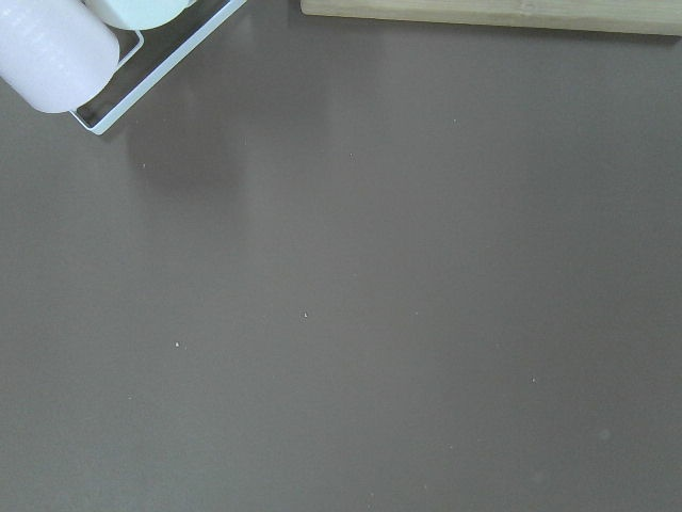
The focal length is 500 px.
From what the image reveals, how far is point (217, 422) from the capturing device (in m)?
0.404

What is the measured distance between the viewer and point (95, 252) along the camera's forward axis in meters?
0.410

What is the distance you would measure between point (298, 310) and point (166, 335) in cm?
11.0

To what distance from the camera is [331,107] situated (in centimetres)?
41.6

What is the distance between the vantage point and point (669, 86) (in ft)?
1.366

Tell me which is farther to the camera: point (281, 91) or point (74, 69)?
point (281, 91)

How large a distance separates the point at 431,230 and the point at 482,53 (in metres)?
0.156

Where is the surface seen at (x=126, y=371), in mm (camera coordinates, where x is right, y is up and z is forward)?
(-176, -92, 406)

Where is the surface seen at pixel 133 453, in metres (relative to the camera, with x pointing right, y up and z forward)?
(-0.169, -0.159, 0.403)

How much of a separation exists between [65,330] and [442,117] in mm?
358

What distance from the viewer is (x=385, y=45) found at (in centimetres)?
41.8

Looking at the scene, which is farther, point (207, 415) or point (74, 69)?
point (207, 415)

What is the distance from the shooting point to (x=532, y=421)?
0.405 metres

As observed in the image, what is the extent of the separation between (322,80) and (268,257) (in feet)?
0.510

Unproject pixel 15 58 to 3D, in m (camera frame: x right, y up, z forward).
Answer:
(-0.191, 0.118, 0.289)

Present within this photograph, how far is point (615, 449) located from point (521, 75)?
1.046 ft

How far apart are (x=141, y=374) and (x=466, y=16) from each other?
1.302ft

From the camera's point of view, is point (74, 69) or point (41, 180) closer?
point (74, 69)

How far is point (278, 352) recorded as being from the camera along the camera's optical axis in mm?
407

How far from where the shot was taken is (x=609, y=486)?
40.3 centimetres

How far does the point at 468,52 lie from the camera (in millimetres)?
418
